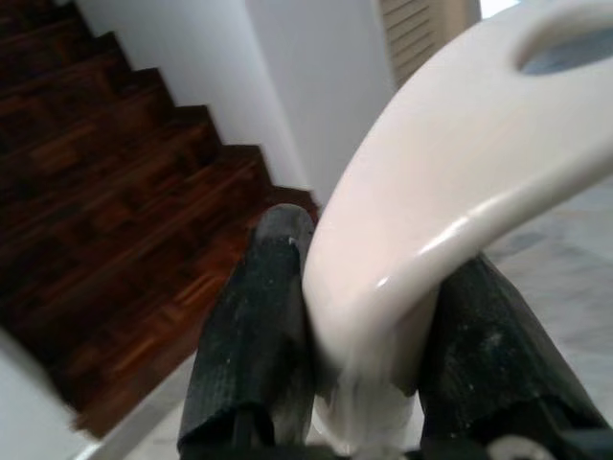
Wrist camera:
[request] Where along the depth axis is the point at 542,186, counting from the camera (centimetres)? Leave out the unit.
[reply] 7.0
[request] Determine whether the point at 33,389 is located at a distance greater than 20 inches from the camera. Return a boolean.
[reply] true
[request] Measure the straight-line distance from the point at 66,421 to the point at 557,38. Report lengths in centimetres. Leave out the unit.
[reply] 110.1
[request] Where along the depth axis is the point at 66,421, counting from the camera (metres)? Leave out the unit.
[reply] 0.873
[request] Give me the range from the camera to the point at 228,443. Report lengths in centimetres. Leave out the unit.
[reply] 7.9
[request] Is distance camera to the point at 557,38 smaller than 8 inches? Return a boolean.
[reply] true
